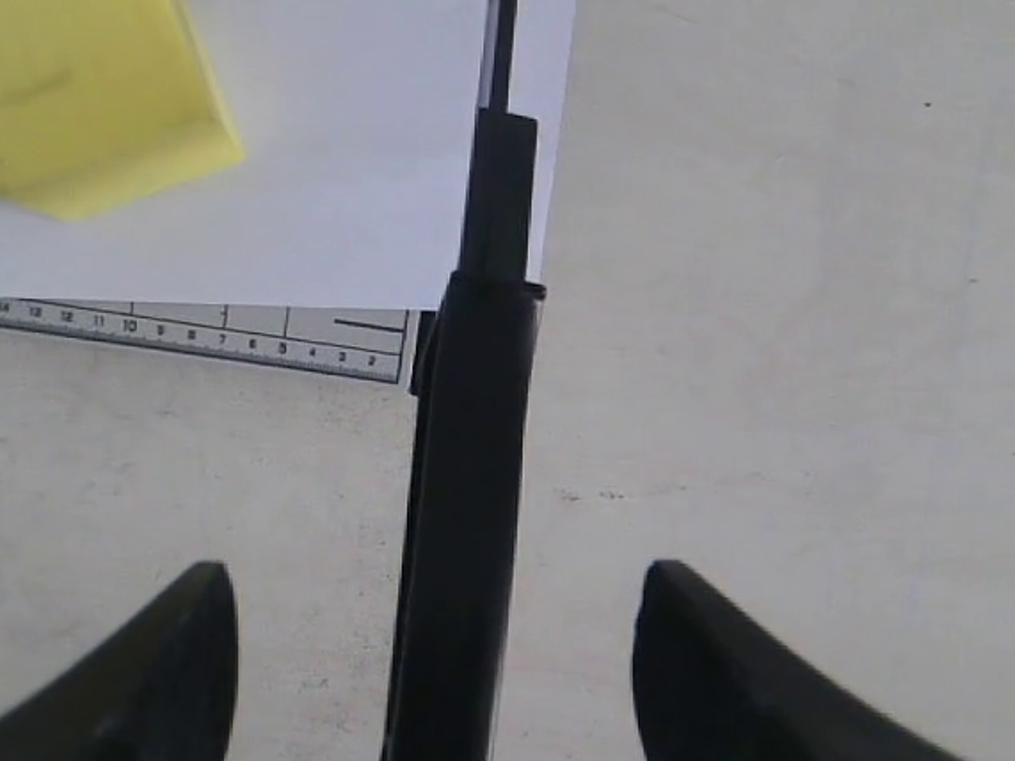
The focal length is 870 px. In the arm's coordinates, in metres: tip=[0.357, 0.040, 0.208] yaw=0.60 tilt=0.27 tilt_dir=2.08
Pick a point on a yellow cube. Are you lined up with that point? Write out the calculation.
Yellow cube: pixel (87, 98)
Spot straight below the gripper: (431, 549)
Gap right in the picture ≈ -0.089 m
Gap up in the picture ≈ 0.095 m
Picture right, in the arm's axes = (cos(yaw), sin(yaw)) = (cos(0.60), sin(0.60)) = (0.825, 0.565)
Picture up, in the arm's axes = (-sin(yaw), cos(yaw)) = (-0.565, 0.825)
Move = gap right * picture right + gap up * picture up = -0.089 * (0.825, 0.565) + 0.095 * (-0.565, 0.825) = (-0.127, 0.028) m
Target = tip + move = (0.357, 0.040) + (-0.127, 0.028) = (0.230, 0.068) m
Length of the move = sqrt((-0.127)^2 + 0.028^2) = 0.130 m
Lined up (within 0.02 m)? 0.130 >= 0.02, so no
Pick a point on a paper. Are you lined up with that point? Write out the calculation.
Paper: pixel (349, 96)
Spot straight below the gripper: (431, 549)
Gap right in the picture ≈ -0.026 m
Gap up in the picture ≈ 0.112 m
Picture right, in the arm's axes = (cos(yaw), sin(yaw)) = (cos(0.60), sin(0.60)) = (0.825, 0.565)
Picture up, in the arm's axes = (-sin(yaw), cos(yaw)) = (-0.565, 0.825)
Move = gap right * picture right + gap up * picture up = -0.026 * (0.825, 0.565) + 0.112 * (-0.565, 0.825) = (-0.085, 0.078) m
Target = tip + move = (0.357, 0.040) + (-0.085, 0.078) = (0.272, 0.118) m
Length of the move = sqrt((-0.085)^2 + 0.078^2) = 0.115 m
Lined up (within 0.02 m)? 0.115 >= 0.02, so no
